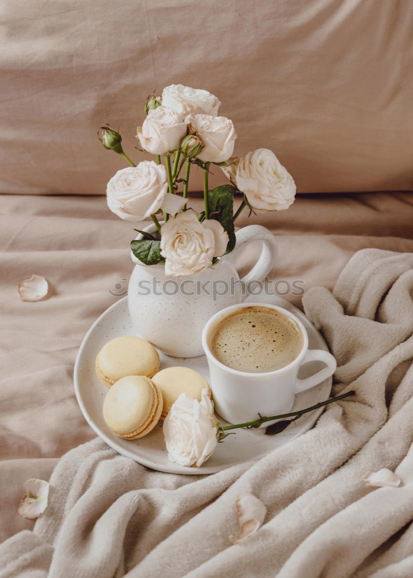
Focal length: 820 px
Query: how far between the yellow macaron at (126,359) and the white ceramic pitcher at (191,295)
A rough figure will do.
Result: 3 in.
Query: Looking at the picture, what's the actual width of the white ceramic pitcher at (191,295)? A rough figure will do.
Result: 5 in.
Query: Guess the length of the yellow macaron at (126,359). A rough figure will do.
Result: 2 in.
Query: Would the white coffee cup at (265,385) go between two walls 7 in apart? Yes or no?
Result: Yes.
Query: Need to know how long the flower stem at (286,414) is before moving on. A rough figure will do.
Result: 4 in.
